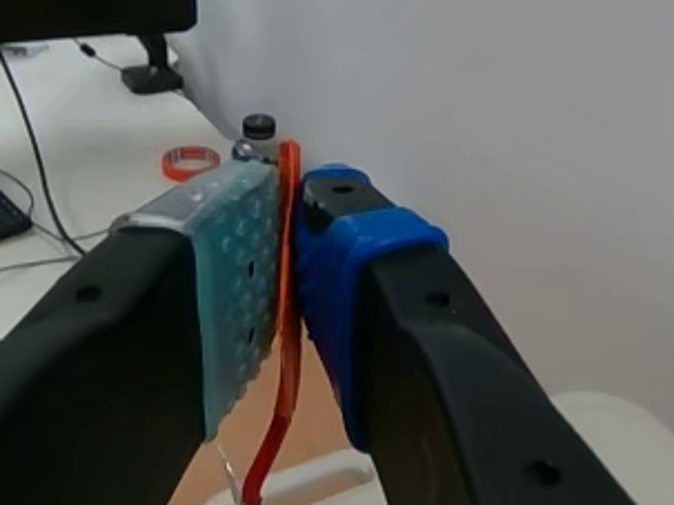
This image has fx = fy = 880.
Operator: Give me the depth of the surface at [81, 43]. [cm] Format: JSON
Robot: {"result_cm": 185.7}
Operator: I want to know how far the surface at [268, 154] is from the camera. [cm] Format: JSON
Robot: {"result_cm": 105.0}
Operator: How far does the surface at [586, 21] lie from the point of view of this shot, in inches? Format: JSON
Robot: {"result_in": 31.5}
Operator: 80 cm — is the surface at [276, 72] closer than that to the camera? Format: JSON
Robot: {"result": false}
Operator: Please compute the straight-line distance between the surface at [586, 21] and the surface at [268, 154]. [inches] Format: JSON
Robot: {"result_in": 16.4}
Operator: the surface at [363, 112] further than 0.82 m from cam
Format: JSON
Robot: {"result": true}
